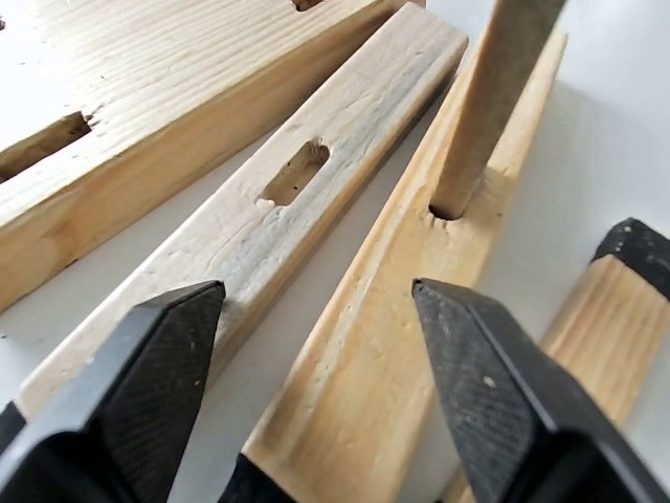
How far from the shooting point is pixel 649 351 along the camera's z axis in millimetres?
107

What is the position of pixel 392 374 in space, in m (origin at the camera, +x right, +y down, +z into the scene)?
(0.019, 0.031, 0.093)

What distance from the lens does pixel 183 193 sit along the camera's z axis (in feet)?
0.45

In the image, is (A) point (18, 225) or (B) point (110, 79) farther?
(B) point (110, 79)

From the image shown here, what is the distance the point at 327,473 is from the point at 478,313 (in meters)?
0.06

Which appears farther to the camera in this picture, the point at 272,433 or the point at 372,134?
the point at 372,134

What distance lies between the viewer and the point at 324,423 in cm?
8.7

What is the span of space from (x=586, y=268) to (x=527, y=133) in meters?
0.06

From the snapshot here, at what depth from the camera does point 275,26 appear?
14.4 cm

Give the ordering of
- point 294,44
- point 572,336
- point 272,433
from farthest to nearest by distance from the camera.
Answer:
point 294,44, point 572,336, point 272,433

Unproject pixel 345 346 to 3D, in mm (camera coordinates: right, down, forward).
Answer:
(6, 23, 96)

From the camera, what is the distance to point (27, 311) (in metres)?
0.11

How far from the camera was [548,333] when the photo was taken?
0.11 meters

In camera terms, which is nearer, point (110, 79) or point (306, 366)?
point (306, 366)

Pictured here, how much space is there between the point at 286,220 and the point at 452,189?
5.6cm

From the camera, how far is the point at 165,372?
0.220ft

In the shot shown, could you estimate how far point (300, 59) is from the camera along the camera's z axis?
142mm

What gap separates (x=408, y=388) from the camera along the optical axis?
92 millimetres

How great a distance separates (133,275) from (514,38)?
11.5 cm

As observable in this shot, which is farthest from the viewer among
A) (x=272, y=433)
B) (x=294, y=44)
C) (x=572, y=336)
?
(x=294, y=44)

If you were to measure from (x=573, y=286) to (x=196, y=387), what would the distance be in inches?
5.25

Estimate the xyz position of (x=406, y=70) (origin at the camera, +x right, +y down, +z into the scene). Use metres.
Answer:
(0.036, -0.090, 0.144)

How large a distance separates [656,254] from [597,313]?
3.9 cm
